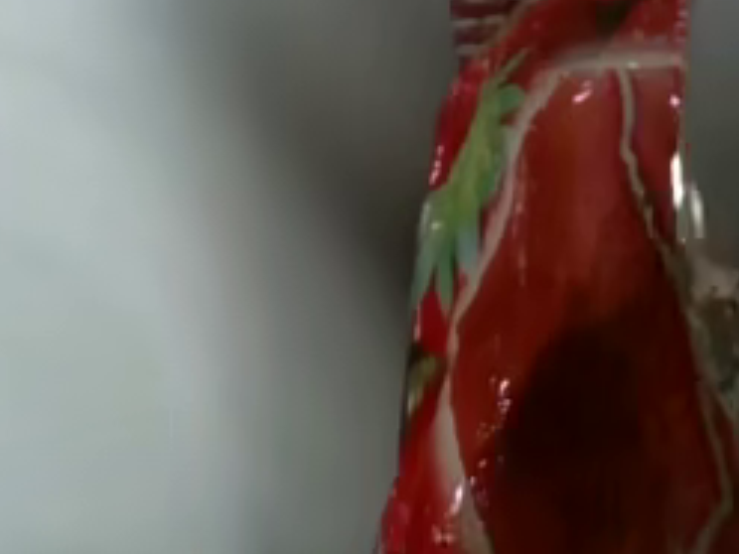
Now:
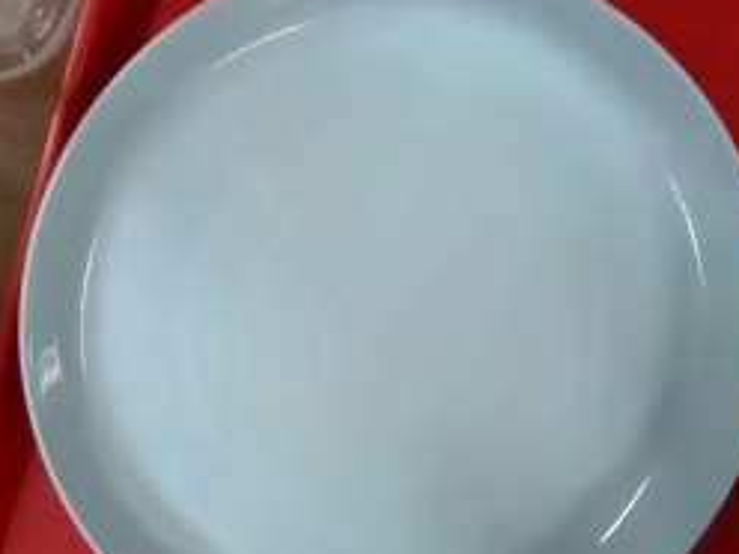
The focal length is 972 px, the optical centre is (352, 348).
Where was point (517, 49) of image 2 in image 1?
out of view
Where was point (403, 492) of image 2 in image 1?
out of view
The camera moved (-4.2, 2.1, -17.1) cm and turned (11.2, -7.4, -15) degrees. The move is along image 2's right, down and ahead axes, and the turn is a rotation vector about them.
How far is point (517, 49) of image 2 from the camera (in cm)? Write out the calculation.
Match in image 1: out of view, so can't triangulate
Depth ≈ 24.1 cm
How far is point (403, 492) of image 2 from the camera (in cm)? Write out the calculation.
Match in image 1: out of view, so can't triangulate
Depth ≈ 26.4 cm
